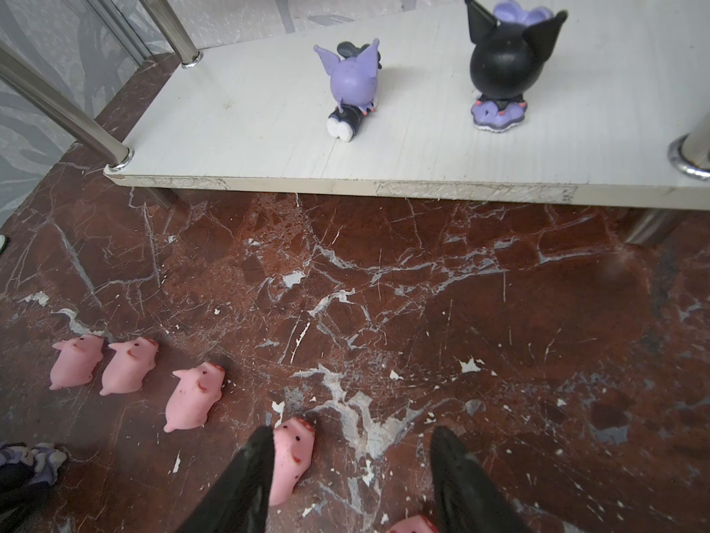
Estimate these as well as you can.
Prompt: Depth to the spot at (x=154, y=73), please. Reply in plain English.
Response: The spot at (x=154, y=73) sits 564 mm from the camera.

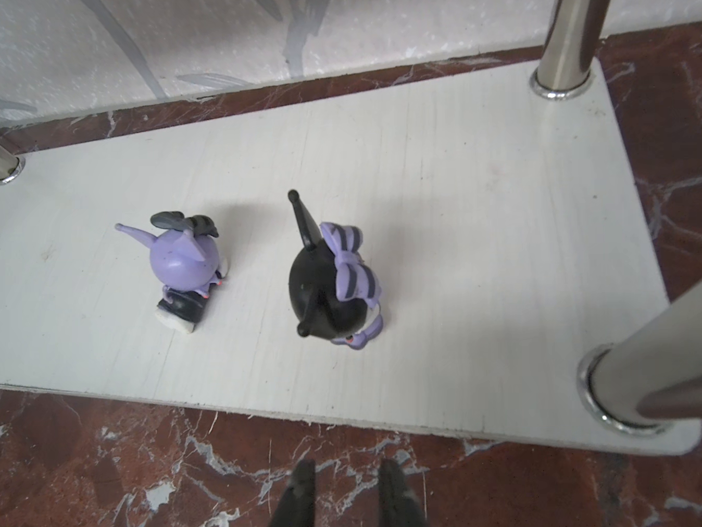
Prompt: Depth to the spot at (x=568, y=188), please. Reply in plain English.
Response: The spot at (x=568, y=188) sits 174 mm from the camera.

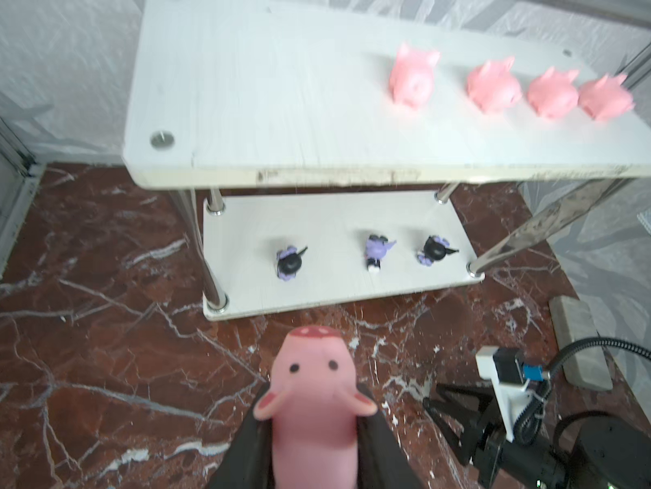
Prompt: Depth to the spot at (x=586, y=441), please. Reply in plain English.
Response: The spot at (x=586, y=441) sits 258 mm from the camera.

